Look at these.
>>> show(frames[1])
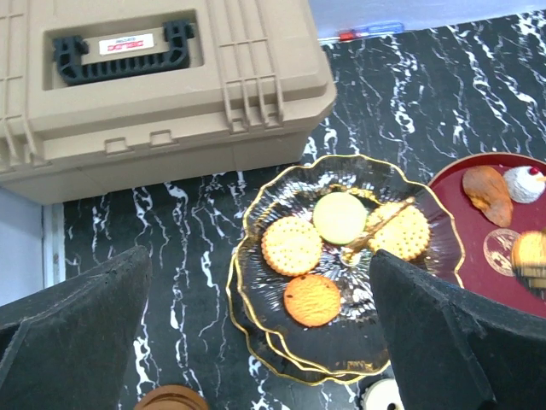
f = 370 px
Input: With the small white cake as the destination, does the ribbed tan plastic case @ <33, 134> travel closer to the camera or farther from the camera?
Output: farther
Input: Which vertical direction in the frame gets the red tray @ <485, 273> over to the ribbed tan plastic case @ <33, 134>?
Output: up
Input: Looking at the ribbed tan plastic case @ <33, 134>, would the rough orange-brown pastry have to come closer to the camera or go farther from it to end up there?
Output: closer
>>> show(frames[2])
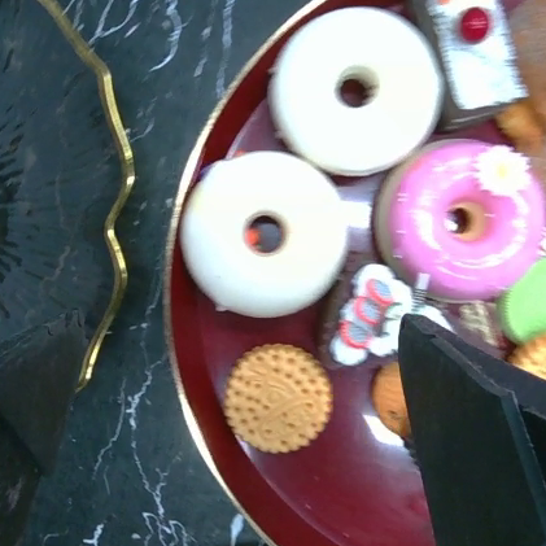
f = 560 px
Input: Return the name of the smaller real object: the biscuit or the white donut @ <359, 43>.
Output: the biscuit
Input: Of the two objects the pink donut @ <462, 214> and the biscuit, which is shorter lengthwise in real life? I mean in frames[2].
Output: the biscuit
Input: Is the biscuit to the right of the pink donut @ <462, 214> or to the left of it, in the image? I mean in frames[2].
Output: left
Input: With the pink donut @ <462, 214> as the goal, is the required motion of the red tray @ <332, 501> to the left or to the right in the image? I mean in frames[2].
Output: right
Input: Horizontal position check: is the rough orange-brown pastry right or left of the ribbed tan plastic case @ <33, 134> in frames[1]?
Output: right
